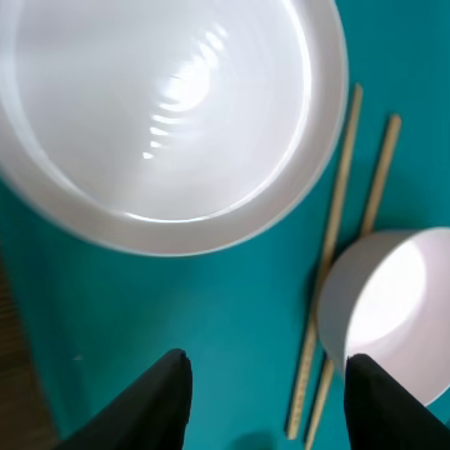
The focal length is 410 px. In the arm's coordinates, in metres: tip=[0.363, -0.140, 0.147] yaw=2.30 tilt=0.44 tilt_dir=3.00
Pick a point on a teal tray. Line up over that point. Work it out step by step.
Teal tray: at (116, 306)
Spot straight below the gripper: (183, 244)
Offset right in the picture ≈ -0.037 m
Offset up in the picture ≈ -0.037 m
Picture right, in the arm's axes = (cos(yaw), sin(yaw)) = (cos(2.30), sin(2.30)) = (-0.666, 0.746)
Picture up, in the arm's axes = (-sin(yaw), cos(yaw)) = (-0.746, -0.666)
Move = offset right × picture right + offset up × picture up = -0.037 × (-0.666, 0.746) + (-0.037) × (-0.746, -0.666) = (0.052, -0.003) m
Goal = tip + move = (0.363, -0.140) + (0.052, -0.003) = (0.415, -0.143) m
Length of the move = √(0.052² + (-0.003)²) = 0.052 m
Lined up already (within 0.02 m)? 0.052 ≥ 0.02, so no
